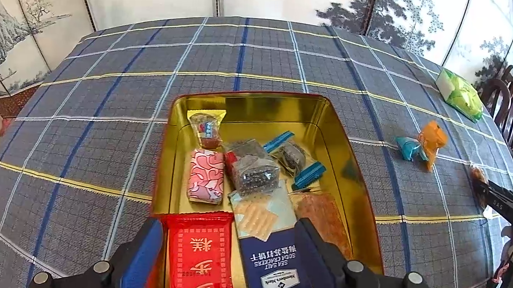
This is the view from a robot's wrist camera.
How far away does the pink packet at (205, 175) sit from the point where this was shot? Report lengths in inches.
8.1 in

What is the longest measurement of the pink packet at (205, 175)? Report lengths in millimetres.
51 mm

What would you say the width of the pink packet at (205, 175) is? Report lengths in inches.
1.2 in

